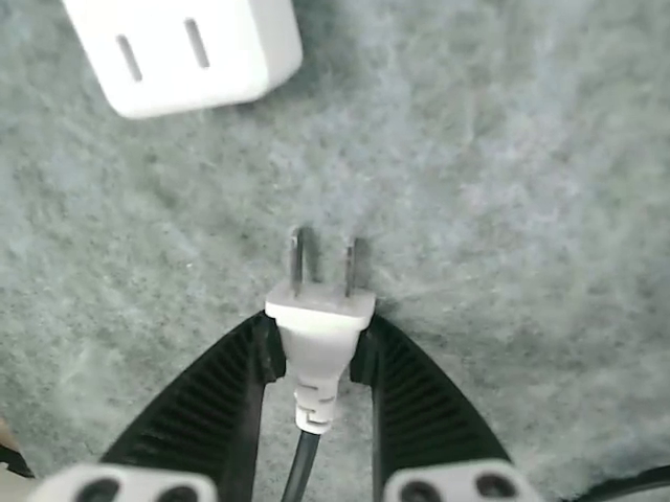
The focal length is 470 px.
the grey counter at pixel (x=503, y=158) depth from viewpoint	3.2 inches
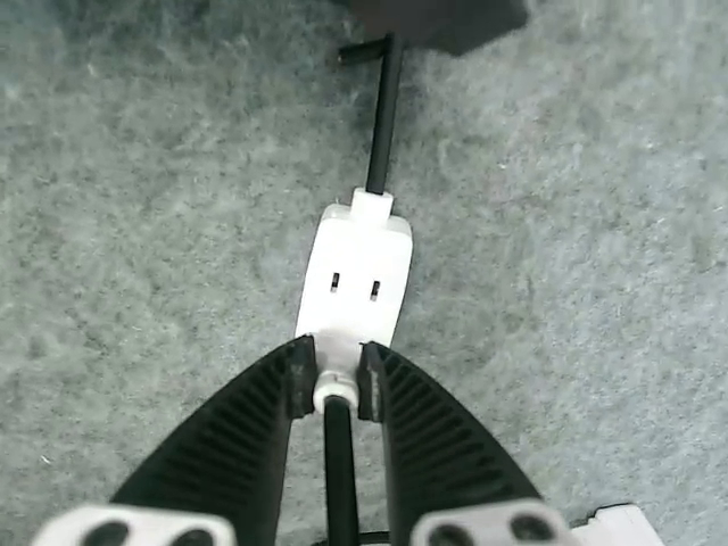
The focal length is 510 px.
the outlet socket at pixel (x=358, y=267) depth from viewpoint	5.8 inches
